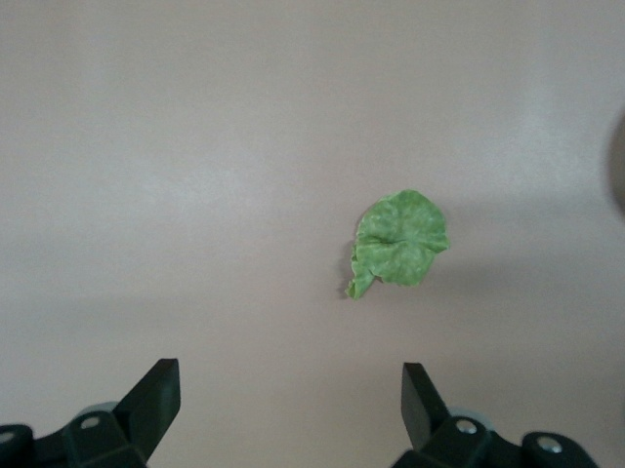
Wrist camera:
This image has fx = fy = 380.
How wide should I open the fingers to get around the green lettuce?
[1] 10.9 centimeters
[2] 16.7 centimeters
Answer: [1]
